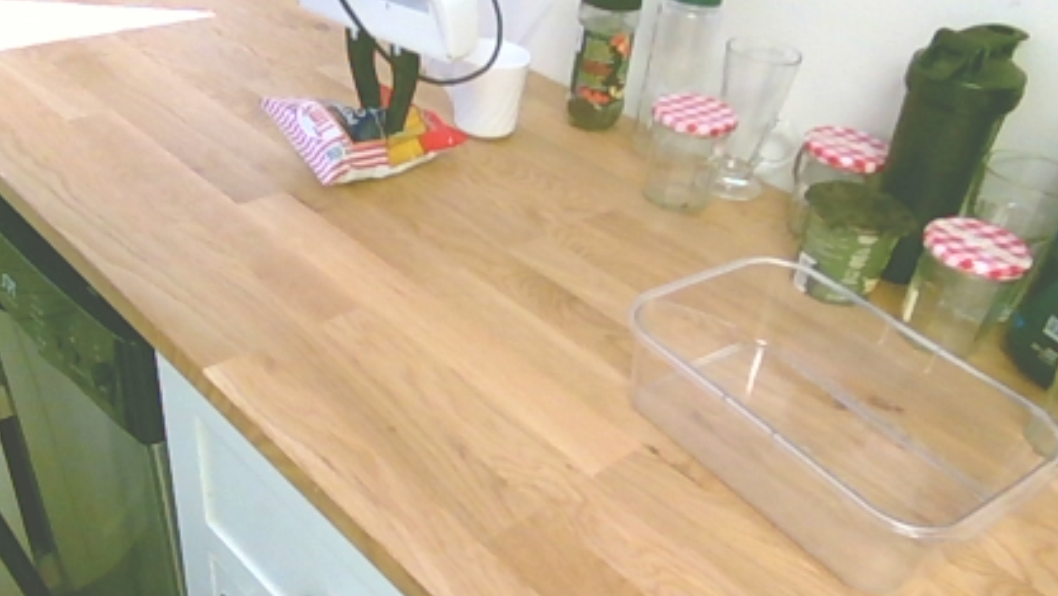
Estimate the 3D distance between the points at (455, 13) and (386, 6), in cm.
7.7
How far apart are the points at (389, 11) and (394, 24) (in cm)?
1.2
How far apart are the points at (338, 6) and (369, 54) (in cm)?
5.2
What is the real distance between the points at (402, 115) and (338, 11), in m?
0.111
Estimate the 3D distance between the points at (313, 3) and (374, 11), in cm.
8.1
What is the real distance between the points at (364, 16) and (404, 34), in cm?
5.0
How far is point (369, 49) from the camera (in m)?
0.945
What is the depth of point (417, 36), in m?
0.878
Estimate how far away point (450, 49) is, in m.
0.860
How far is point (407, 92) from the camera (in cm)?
94.0
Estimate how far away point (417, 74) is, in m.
0.936
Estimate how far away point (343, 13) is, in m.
0.921
